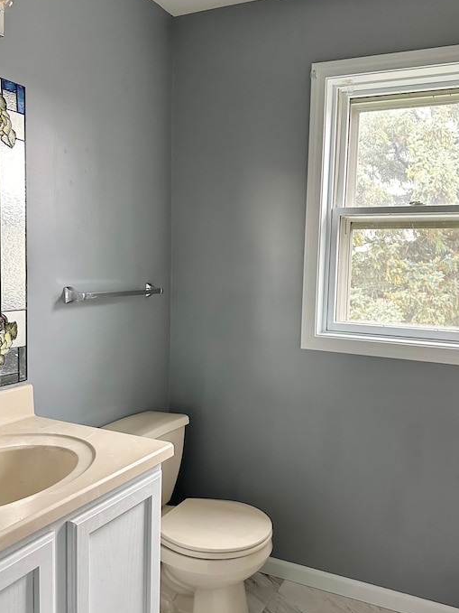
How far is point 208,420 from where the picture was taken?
8.32 feet

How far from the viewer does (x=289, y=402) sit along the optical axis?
7.73 feet

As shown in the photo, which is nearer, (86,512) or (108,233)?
(86,512)

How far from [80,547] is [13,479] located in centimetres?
40

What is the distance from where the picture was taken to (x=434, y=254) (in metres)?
2.17

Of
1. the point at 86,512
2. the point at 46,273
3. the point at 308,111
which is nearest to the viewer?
the point at 86,512

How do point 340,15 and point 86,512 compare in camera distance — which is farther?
point 340,15

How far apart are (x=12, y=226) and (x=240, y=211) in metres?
0.99

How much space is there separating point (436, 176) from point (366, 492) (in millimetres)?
1304

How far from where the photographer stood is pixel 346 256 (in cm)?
232

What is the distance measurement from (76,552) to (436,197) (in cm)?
178

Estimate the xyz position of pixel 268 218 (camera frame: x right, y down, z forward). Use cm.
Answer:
(17, -37, 235)

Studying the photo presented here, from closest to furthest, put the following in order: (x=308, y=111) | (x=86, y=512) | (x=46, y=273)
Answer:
(x=86, y=512), (x=46, y=273), (x=308, y=111)

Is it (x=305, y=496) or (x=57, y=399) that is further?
(x=305, y=496)

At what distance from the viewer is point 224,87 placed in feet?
7.89

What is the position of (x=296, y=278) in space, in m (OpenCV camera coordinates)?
(0.28, -0.12, 2.31)

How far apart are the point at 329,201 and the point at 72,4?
3.92 ft

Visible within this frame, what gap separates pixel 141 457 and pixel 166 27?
75.0 inches

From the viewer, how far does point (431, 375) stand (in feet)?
6.85

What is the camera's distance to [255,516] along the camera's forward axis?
2.13 m

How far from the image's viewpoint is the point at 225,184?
2.43 m

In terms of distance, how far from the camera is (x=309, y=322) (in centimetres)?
229

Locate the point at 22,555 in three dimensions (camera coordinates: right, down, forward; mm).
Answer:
(-418, 504, 1121)
